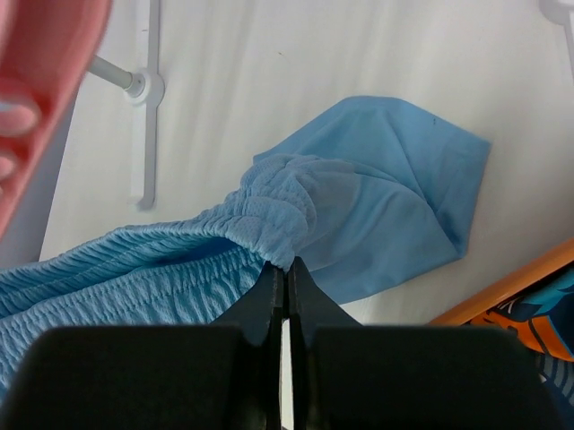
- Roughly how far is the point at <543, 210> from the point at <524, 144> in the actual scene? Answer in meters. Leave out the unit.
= 0.061
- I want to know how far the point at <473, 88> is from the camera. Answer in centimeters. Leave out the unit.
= 33.5
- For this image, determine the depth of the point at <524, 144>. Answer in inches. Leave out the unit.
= 12.3
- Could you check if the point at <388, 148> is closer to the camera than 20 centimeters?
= No
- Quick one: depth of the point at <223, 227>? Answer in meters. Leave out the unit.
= 0.152
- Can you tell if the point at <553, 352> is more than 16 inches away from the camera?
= No
